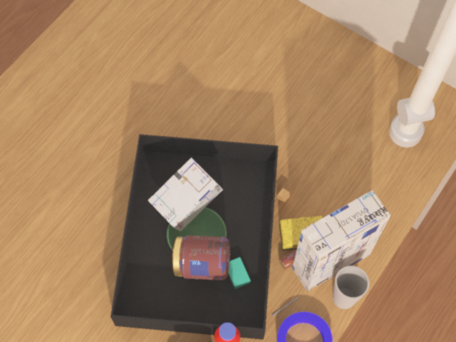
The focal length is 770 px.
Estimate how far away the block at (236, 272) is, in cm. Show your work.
Actual size ≈ 5.5 cm
Opposite edges: (232, 261), (242, 285)
Size in the image = √((242 − 232)² + (285 − 261)²) = 26 px
Distance = focal length × actual size / size in the image = 770 × 5.5 / 26 = 162.9 cm
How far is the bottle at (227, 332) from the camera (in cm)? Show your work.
Actual size ≈ 4.3 cm
Opposite edges: (215, 332), (239, 332)
Size in the image = 239 − 215 = 24 px
Distance = focal length × actual size / size in the image = 770 × 4.3 / 24 = 138.0 cm
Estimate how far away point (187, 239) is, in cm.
151.4
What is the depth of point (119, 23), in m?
1.869
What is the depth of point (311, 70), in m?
1.815
